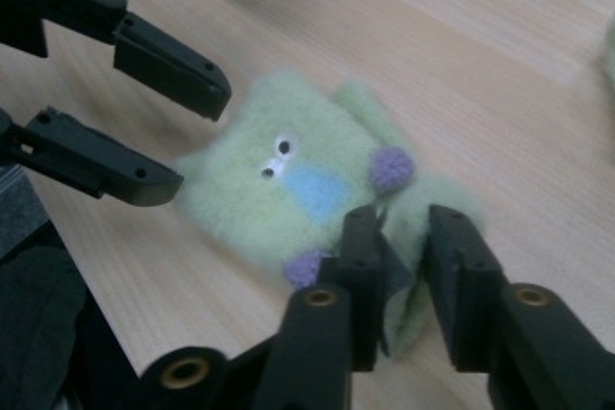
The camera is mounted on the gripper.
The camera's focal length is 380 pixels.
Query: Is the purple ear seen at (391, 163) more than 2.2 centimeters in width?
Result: no
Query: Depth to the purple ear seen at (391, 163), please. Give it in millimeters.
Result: 103 millimeters
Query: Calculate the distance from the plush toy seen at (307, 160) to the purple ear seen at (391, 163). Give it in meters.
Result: 0.028 meters
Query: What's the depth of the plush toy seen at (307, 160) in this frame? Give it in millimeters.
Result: 117 millimeters
